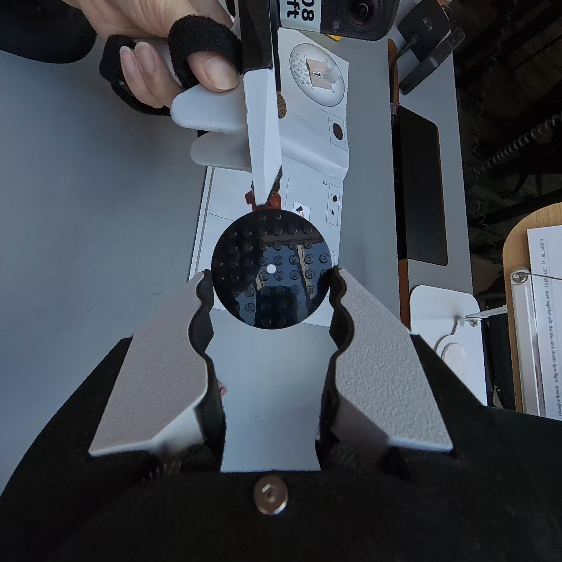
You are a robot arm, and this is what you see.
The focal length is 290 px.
distance from camera to the grey table at column 44, row 212?
[a] 107.1 cm
[b] 23.2 cm
[c] 49.9 cm
[d] 230.1 cm
b
In this picture, how far from the camera is pixel column 152, row 323?
[a] 9.6 cm
[b] 4.8 cm
a
What depth would a depth sensor at the camera report for pixel column 515, row 232?
[a] 10.6 cm
[b] 31.4 cm
[c] 18.3 cm
b
